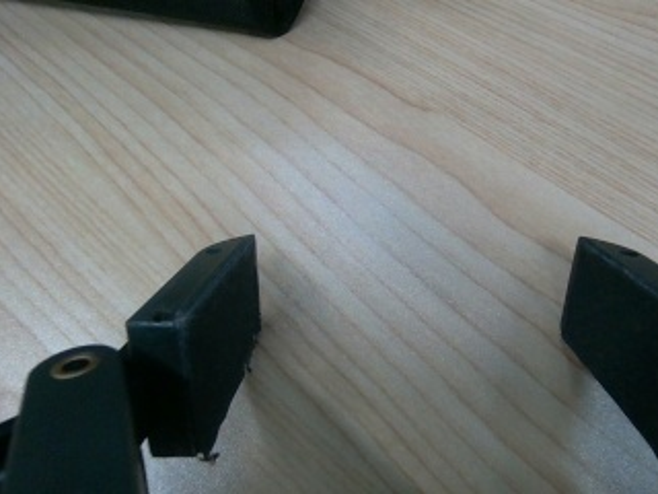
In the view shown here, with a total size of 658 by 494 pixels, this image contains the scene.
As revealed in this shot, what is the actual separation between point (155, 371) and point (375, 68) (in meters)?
0.117

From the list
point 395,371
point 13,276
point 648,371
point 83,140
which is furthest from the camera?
point 83,140

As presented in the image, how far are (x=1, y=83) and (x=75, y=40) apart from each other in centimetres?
2.7

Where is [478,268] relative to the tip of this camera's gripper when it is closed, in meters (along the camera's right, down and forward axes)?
(0.018, -0.001, -0.003)

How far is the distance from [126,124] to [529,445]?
0.456 ft

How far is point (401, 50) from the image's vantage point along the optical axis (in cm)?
14.8

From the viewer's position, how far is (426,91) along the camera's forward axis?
13.8 cm

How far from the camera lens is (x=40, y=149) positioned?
0.139 metres

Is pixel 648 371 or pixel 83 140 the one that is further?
pixel 83 140

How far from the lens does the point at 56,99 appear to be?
0.487 feet

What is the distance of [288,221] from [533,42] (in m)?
0.105

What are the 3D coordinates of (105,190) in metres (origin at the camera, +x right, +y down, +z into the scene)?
(-0.062, -0.016, 0.129)

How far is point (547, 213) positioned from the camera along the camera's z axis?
114mm

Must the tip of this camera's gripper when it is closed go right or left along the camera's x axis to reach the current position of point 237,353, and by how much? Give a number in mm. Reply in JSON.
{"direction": "left", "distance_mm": 35}

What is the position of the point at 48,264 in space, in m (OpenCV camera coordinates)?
(-0.071, 0.004, 0.119)

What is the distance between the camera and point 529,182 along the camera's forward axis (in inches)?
4.68

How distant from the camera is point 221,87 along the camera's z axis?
14.5cm

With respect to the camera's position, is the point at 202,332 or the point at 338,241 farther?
the point at 338,241

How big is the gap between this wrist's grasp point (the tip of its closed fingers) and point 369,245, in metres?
0.011

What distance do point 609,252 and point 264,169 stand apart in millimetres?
89

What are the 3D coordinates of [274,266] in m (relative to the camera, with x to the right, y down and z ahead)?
(-0.013, 0.005, 0.113)

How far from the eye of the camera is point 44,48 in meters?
0.161

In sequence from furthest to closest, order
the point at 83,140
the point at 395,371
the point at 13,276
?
the point at 83,140
the point at 13,276
the point at 395,371

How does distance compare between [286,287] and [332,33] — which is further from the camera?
[332,33]

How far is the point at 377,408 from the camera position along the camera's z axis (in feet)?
0.311

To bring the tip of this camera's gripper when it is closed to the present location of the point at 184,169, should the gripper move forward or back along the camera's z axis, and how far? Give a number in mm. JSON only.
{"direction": "forward", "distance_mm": 19}
